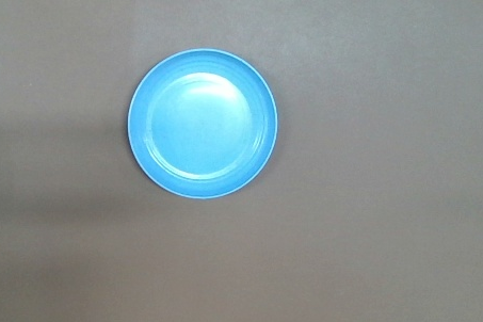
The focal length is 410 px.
Not the length, the width: how wide is the plate at 202,115? A rough figure will do.
=> The breadth of the plate at 202,115 is about 8 inches.
Can you tell how far the plate at 202,115 is from the camera? A rough figure will do.
=> In camera coordinates, the plate at 202,115 has a depth of 22 inches.
